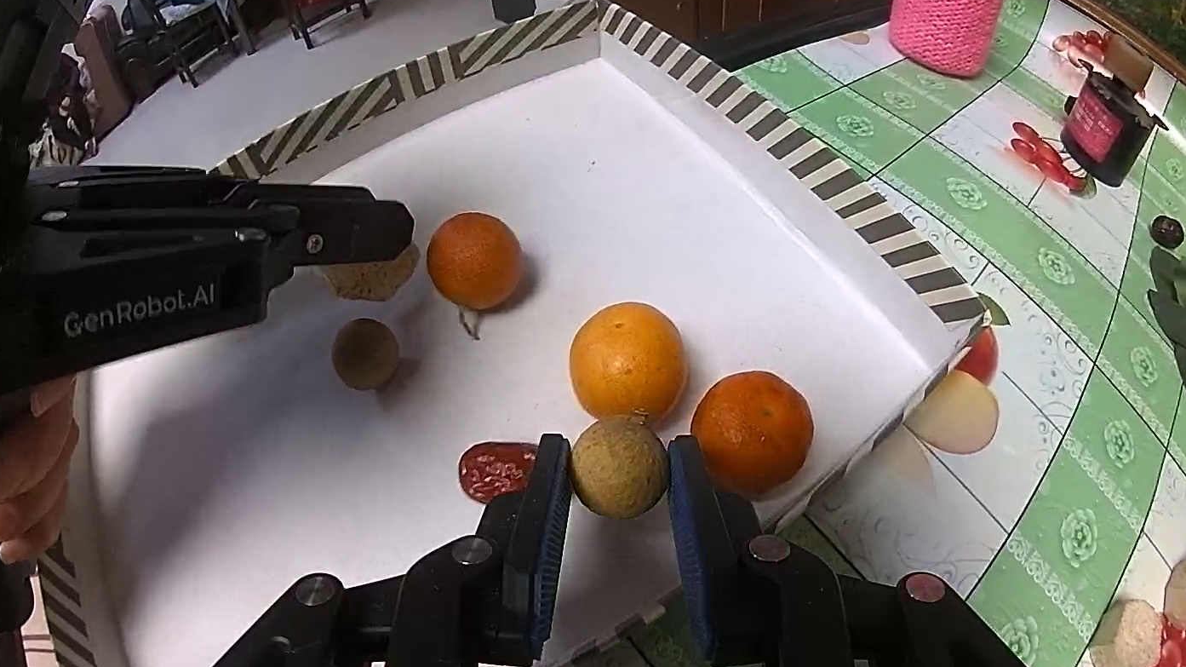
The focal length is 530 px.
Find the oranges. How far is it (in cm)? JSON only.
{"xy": [627, 360], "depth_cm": 13.1}
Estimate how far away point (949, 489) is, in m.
0.13
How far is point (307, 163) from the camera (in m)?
0.20
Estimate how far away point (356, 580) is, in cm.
12.5
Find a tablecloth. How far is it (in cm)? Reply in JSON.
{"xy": [1028, 497], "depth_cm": 12.7}
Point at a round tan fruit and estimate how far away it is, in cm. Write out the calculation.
Position in the image: (621, 467)
Endpoints: (619, 416), (619, 519)
Size in pixels = 519 - 416 = 103 px
Actual size: about 2.3 cm
Depth = focal length * actual size / size in pixels = 530 * 2.3 / 103 = 11.8 cm
